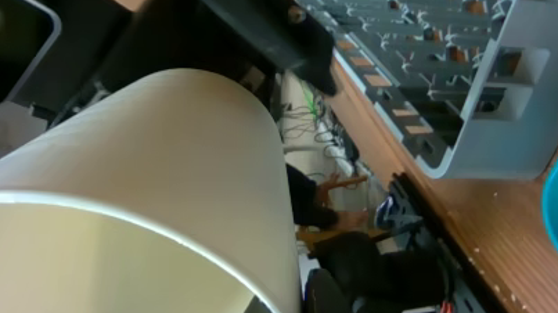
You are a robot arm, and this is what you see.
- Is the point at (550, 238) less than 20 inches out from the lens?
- Yep.
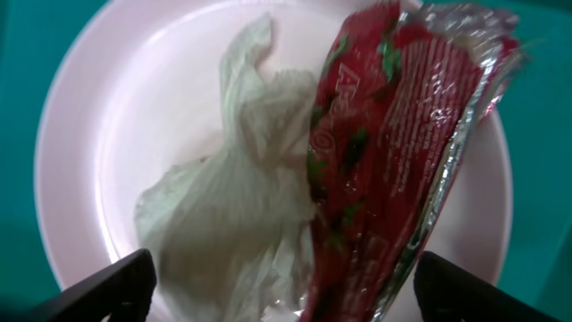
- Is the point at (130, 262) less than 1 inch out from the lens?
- Nope.
